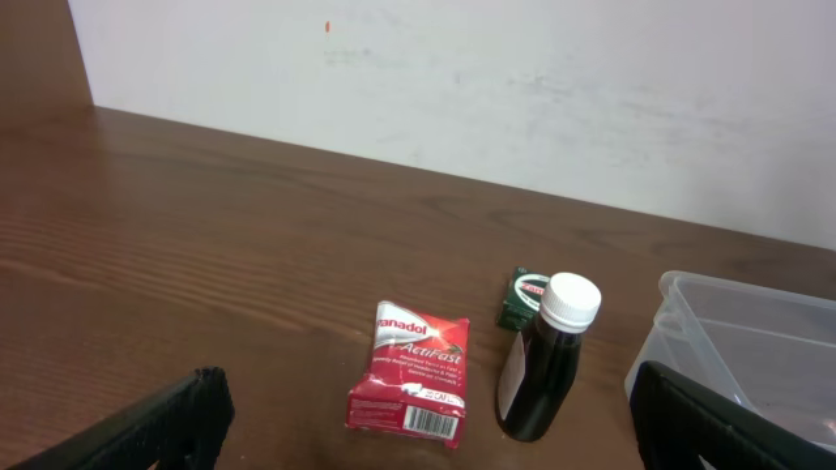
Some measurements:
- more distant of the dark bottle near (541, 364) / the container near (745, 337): the container
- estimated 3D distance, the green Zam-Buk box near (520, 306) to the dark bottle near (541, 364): 11.4 cm
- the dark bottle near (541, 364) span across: 4.0 cm
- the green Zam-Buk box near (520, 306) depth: 35.2 cm
